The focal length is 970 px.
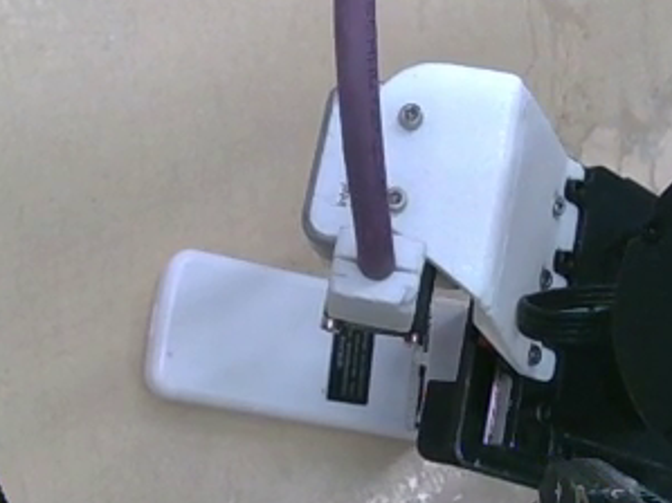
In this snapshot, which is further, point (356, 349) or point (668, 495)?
point (668, 495)

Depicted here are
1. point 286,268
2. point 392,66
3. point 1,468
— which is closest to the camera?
point 1,468

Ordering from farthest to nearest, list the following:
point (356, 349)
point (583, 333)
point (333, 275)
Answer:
1. point (356, 349)
2. point (583, 333)
3. point (333, 275)

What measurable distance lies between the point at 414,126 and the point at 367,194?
49 millimetres

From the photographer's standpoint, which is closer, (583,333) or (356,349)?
(583,333)

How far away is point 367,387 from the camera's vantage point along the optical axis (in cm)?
35.4

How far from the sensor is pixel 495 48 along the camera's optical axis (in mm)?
434

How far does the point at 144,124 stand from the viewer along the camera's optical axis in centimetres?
36.3

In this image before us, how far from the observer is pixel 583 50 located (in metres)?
0.455

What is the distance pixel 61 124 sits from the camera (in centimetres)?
35.1

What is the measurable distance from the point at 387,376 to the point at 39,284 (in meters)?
0.131

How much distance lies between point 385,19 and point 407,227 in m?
0.225

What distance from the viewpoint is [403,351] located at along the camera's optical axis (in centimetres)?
36.9

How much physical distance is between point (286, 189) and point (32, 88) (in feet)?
0.330

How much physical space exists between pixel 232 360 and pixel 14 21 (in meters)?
0.144

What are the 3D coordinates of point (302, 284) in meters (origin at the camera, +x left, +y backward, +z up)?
(0.012, -0.358, -0.013)

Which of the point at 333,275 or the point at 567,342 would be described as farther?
the point at 567,342

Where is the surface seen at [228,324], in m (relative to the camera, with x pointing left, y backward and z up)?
(0.038, -0.344, -0.026)

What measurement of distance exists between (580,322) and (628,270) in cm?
7.3

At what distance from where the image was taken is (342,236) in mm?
193

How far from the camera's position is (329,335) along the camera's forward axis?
1.173 feet

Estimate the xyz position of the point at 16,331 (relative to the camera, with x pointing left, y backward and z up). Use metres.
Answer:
(0.110, -0.331, -0.028)

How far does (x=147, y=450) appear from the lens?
34.1 centimetres
